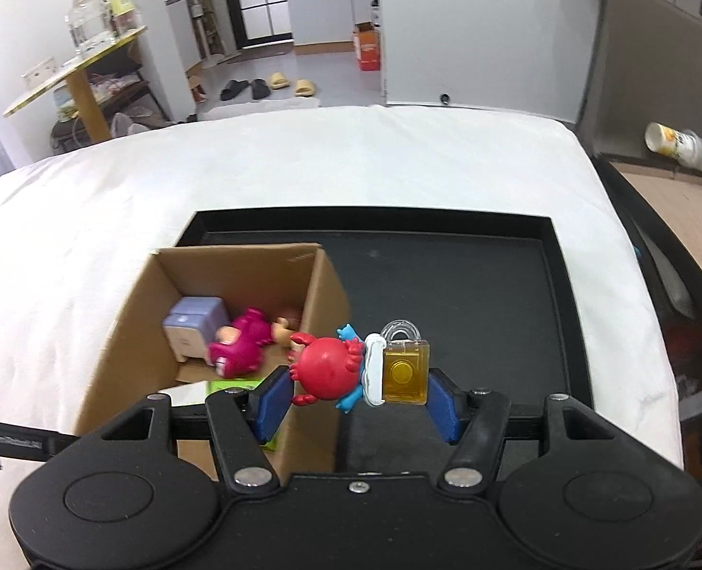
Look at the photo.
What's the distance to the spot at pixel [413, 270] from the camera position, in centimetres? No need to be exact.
35 cm
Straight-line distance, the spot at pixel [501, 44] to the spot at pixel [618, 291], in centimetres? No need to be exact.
138 cm
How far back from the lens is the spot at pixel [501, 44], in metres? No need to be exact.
1.16 m
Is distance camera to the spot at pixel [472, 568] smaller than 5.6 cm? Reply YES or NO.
YES
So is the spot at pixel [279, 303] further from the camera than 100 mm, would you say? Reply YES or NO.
YES
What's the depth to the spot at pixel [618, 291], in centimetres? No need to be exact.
30 cm
